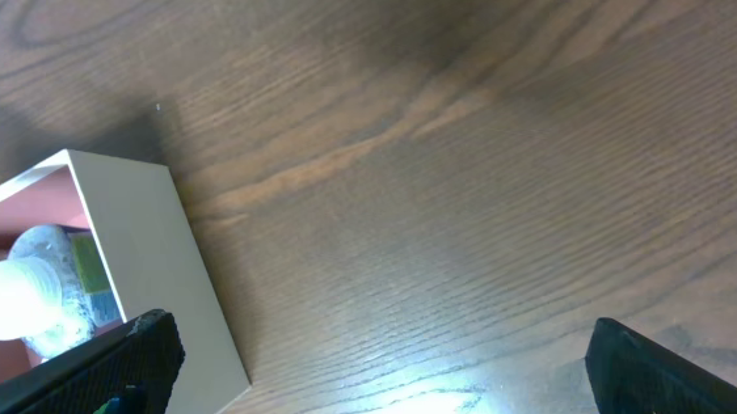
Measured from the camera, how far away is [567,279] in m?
0.279

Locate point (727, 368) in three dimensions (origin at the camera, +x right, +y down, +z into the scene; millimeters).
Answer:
(221, 100, 257)

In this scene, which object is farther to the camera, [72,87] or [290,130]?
[72,87]

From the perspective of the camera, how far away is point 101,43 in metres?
0.371

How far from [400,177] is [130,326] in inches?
9.29

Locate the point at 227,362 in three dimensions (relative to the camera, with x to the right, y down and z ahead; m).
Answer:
(-0.102, 0.113, 0.313)

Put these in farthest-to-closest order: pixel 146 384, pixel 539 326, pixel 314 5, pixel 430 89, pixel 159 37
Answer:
pixel 159 37 > pixel 314 5 > pixel 430 89 > pixel 539 326 > pixel 146 384

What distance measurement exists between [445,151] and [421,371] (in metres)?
0.155

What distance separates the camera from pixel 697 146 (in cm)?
26.4

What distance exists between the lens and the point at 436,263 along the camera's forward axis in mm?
299

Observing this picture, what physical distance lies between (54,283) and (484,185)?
266mm

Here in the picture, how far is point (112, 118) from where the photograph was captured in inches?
14.36

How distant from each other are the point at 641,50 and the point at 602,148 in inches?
2.76

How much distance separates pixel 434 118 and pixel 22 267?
26.1cm

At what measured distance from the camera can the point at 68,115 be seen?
37.5 cm

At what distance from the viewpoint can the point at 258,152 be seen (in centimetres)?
33.2

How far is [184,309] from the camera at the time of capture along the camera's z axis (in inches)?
11.59

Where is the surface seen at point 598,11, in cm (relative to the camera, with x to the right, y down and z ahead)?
(15.6, -13.3, 27.9)

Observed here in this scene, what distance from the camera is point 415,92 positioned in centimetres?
30.6

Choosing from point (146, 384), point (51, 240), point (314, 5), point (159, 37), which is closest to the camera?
point (146, 384)

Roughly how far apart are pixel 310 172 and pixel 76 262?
15.7 centimetres

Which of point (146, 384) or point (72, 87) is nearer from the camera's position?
point (146, 384)

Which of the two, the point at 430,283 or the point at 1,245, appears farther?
the point at 1,245
